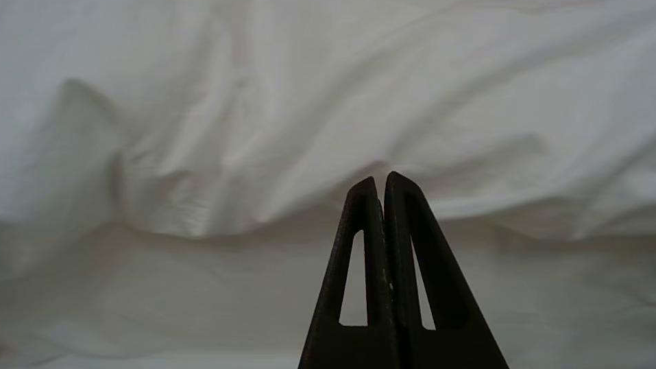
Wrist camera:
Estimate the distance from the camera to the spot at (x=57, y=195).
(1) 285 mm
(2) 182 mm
1
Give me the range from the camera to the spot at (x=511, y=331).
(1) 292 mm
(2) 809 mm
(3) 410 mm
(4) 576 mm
3
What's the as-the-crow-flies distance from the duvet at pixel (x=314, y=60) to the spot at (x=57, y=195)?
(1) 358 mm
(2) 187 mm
2
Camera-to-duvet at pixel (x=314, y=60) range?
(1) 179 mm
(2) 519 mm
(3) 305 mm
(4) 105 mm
3
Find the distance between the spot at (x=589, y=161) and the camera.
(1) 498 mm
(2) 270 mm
2
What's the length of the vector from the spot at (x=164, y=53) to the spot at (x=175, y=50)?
8 mm
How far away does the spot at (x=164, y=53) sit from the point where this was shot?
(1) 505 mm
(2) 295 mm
2
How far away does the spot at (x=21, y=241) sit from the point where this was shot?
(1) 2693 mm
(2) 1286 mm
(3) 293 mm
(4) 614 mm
3
